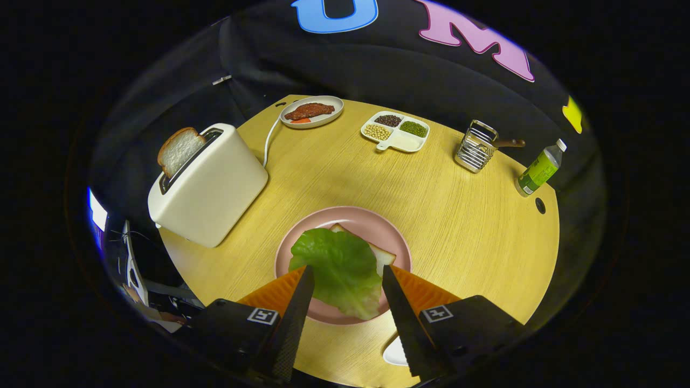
From the viewpoint of this photo, the surface at (264, 313) is 63 mm away.
In camera coordinates, the surface at (409, 87) has a depth of 413 mm.
Seen from the camera, the surface at (370, 181) lies at a depth of 343 mm.
The camera depth at the surface at (219, 205) is 244 mm.
Between the surface at (464, 201) and the surface at (476, 288), the object deeper in the scene is the surface at (464, 201).
